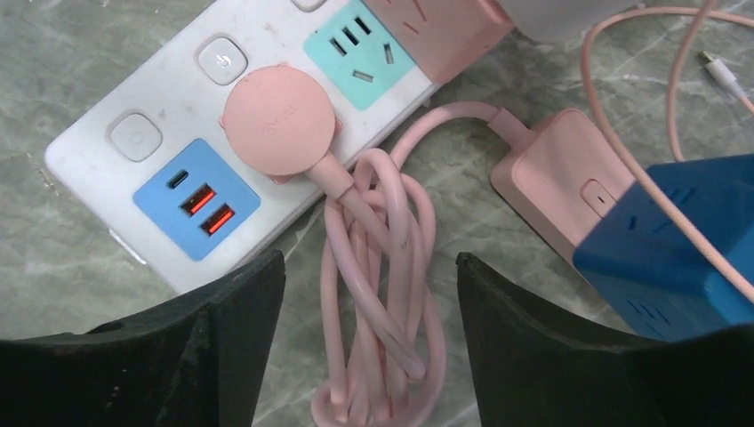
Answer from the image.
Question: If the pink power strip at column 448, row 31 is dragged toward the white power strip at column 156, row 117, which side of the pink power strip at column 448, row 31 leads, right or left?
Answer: Left.

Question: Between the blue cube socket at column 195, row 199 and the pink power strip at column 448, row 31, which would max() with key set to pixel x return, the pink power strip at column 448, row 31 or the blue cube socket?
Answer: The pink power strip.

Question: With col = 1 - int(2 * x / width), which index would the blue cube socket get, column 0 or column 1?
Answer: Column 1.

